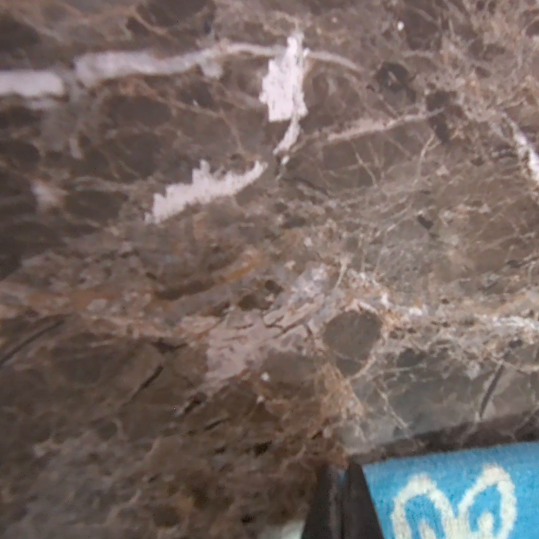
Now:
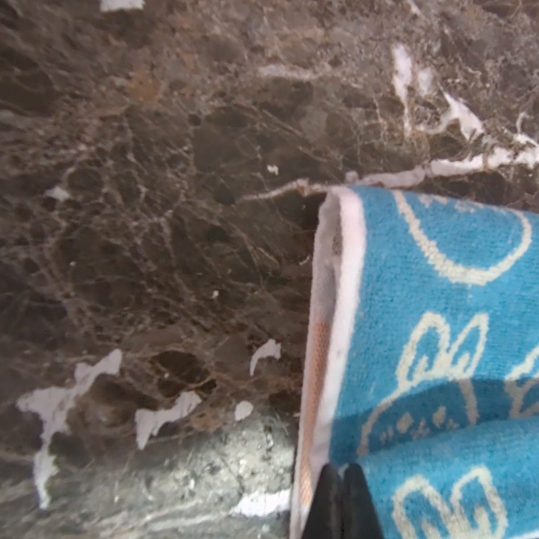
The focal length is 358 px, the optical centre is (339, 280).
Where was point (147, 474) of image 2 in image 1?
out of view
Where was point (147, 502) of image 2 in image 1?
out of view
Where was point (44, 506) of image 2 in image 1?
out of view
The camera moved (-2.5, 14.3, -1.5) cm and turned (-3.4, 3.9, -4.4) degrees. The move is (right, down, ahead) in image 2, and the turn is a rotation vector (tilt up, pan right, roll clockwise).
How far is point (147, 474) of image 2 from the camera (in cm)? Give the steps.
In image 1: out of view, so can't triangulate
Estimated depth ≈ 11.0 cm
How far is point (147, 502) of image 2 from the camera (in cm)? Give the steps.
In image 1: out of view, so can't triangulate
Estimated depth ≈ 11.1 cm
